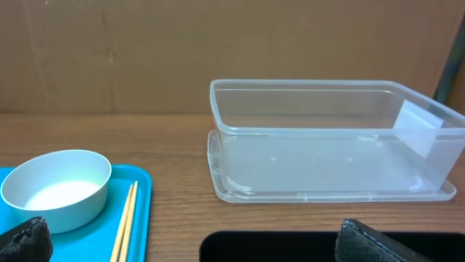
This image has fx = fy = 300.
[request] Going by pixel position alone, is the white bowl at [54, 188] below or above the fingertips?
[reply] Above.
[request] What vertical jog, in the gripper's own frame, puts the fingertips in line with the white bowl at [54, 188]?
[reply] Down by 17.0 cm.
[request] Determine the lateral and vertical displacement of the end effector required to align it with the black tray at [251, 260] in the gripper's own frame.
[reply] Right by 5.6 cm, down by 16.8 cm.
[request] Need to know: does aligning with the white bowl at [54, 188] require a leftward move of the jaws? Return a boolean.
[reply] True
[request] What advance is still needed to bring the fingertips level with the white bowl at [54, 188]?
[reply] 25.0 cm.
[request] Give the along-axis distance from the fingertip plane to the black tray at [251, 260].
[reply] 13.6 cm.
